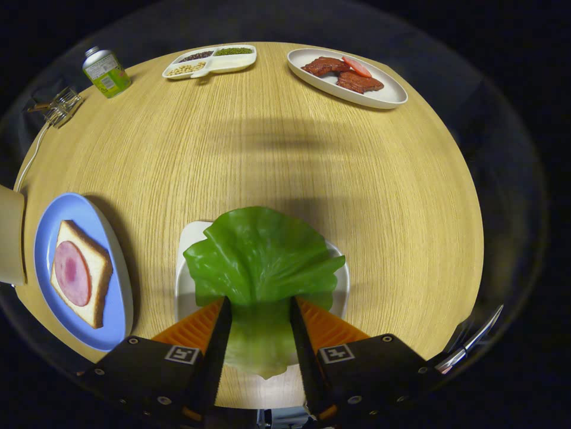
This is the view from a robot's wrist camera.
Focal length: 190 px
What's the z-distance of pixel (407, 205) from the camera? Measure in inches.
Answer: 7.3 inches
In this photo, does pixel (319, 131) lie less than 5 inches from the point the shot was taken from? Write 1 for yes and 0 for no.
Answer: 0
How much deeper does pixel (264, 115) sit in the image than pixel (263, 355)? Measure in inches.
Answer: 2.8 inches
